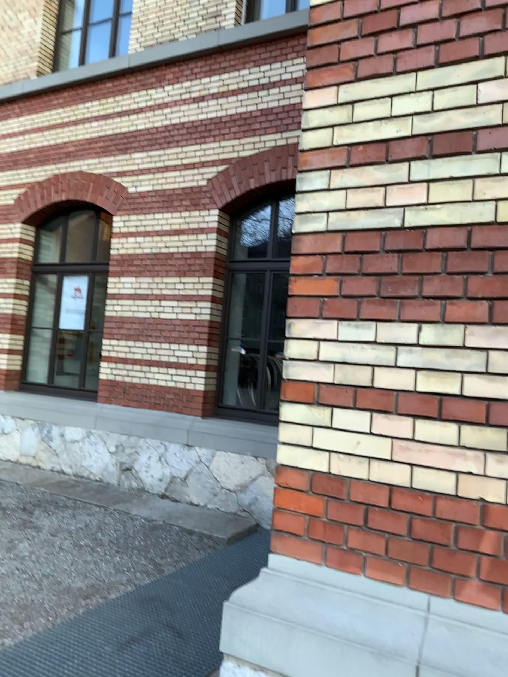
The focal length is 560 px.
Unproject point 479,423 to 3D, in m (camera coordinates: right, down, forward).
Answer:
(0.63, 0.26, 1.56)

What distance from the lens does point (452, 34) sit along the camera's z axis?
170 cm

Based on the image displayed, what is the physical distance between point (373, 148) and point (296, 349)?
688 mm

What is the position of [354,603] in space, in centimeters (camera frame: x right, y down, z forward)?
(30, 80, 166)

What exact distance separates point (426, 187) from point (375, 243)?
22cm

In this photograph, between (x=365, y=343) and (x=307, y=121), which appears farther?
(x=307, y=121)

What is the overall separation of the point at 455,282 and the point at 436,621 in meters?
0.95

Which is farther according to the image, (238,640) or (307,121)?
(307,121)

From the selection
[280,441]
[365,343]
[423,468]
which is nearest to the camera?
[423,468]

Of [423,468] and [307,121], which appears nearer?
[423,468]

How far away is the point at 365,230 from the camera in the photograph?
5.82 ft

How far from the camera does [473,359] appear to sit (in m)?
1.58

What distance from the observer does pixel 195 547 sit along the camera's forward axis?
4652 mm

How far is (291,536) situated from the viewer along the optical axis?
1804mm

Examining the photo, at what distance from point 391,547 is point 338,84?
1.47 meters

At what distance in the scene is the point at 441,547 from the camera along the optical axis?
1.58 metres

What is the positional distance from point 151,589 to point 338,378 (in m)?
2.88

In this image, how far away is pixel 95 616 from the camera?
137 inches

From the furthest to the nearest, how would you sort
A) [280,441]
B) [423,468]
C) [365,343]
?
[280,441]
[365,343]
[423,468]

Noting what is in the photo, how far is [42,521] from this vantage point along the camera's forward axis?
5.00 metres

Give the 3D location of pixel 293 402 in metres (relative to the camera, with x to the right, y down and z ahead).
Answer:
(0.13, 0.23, 1.85)

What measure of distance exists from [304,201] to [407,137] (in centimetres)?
37

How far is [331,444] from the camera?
1.76 metres
